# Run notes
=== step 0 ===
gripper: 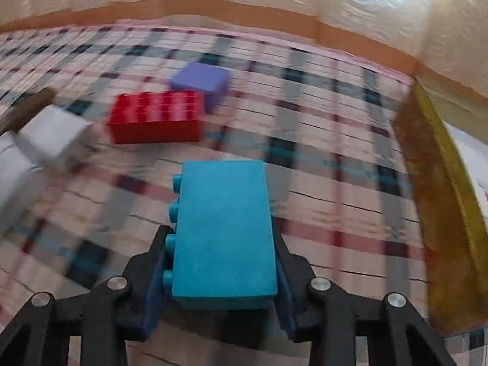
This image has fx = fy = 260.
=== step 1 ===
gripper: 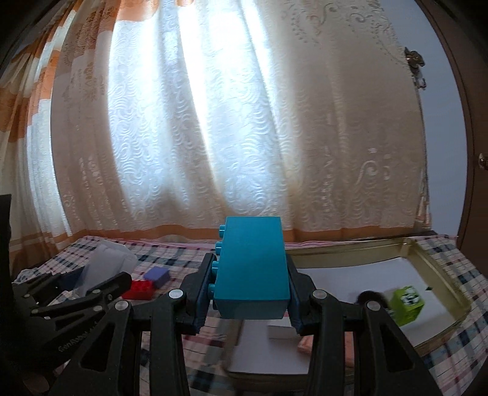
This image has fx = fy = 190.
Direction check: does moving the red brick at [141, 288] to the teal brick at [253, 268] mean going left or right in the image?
Right.

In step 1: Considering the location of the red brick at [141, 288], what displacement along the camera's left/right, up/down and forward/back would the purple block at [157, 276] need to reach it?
Left: 17 millimetres, then down: 13 millimetres, then back: 34 millimetres.

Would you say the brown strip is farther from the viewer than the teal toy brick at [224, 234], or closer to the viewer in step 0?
Farther.

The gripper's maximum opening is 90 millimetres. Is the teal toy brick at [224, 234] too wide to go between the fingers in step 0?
No.

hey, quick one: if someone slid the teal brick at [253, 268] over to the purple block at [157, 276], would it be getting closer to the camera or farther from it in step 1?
Farther.

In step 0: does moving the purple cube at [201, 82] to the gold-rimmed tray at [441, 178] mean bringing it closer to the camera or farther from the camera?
Closer.

